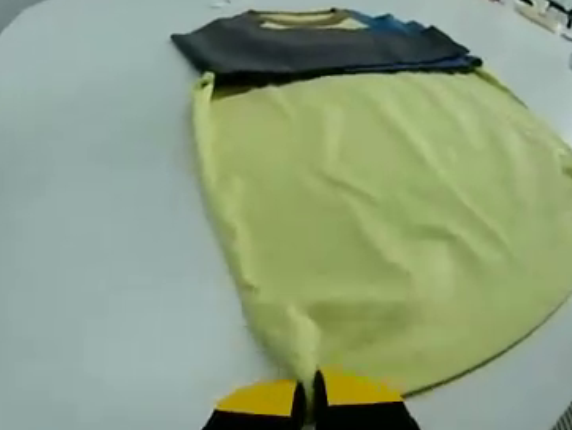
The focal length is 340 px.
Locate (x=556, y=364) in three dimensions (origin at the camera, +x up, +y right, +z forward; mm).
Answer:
(-81, 149, 126)

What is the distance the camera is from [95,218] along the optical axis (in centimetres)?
17.1

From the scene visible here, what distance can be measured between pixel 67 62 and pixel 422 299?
430mm

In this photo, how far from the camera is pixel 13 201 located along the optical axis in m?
0.17

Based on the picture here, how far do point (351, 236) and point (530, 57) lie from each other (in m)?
0.58

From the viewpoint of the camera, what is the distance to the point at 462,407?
0.383 feet

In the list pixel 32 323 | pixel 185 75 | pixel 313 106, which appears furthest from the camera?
pixel 185 75

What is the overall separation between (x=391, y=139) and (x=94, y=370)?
226mm

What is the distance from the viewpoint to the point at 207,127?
217 mm

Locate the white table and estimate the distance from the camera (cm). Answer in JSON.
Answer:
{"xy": [43, 241], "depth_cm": 15.8}

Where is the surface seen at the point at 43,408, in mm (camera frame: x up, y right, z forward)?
(-87, -110, 103)

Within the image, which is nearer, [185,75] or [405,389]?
[405,389]

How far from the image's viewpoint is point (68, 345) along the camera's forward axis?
0.12 meters

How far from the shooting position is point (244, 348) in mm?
133

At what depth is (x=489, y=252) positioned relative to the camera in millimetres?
170

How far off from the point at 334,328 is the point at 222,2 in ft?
1.60

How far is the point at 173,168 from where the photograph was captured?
0.648ft

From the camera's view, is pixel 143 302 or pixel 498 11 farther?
pixel 498 11
